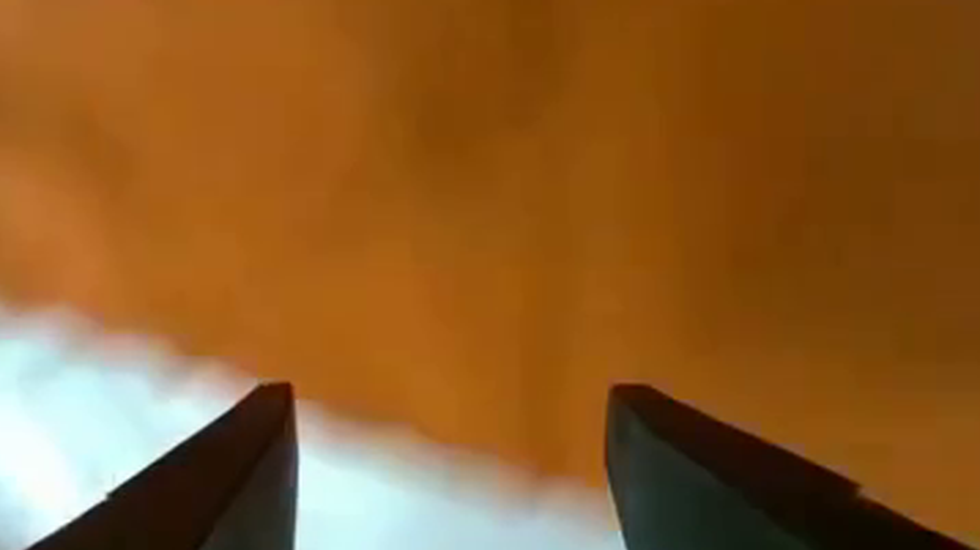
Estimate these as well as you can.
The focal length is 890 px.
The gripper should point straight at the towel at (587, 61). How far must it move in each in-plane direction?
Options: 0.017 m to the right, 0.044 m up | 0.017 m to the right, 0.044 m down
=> 0.017 m to the right, 0.044 m up
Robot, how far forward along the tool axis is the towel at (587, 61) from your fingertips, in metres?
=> 0.021 m.
